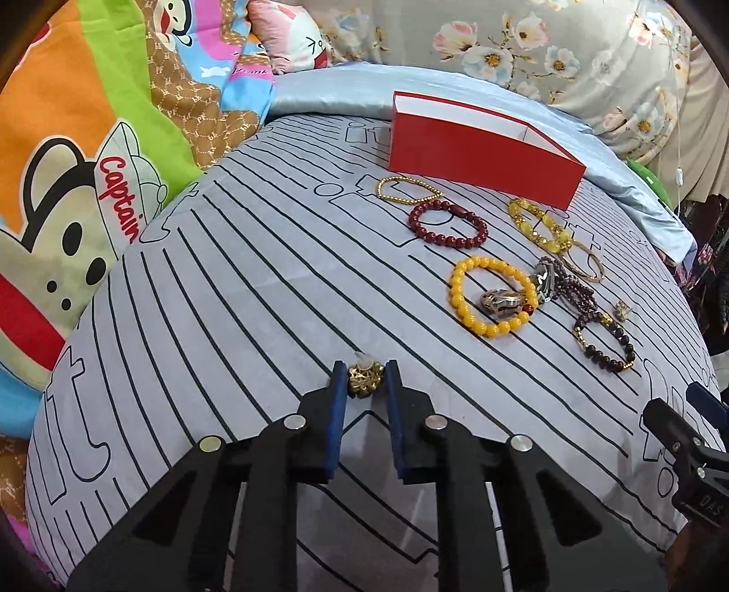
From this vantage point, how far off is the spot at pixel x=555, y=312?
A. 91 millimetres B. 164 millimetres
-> B
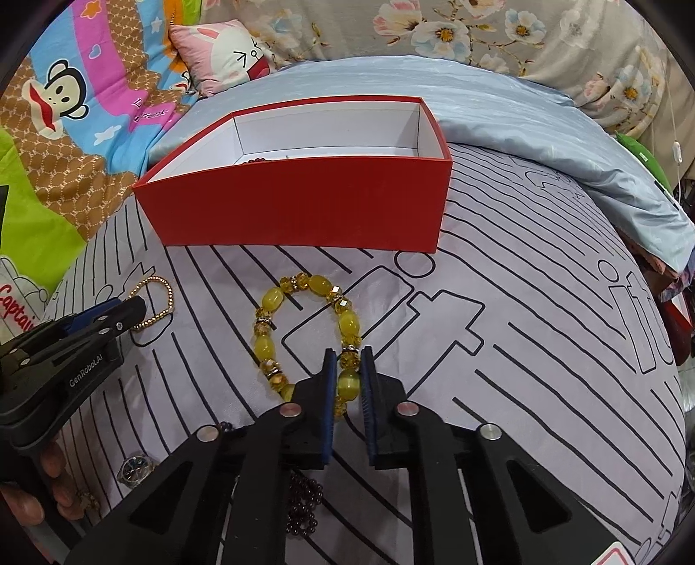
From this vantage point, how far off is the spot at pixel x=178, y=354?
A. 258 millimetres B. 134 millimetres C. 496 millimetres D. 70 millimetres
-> B
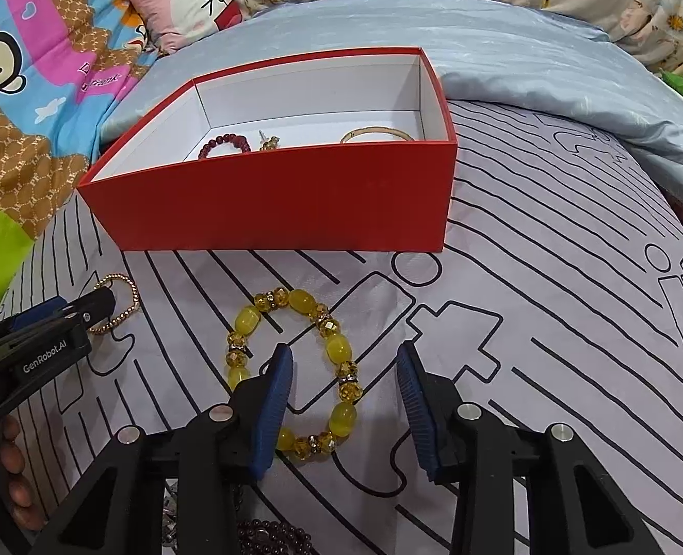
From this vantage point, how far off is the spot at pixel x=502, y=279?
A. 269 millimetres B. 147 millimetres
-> B
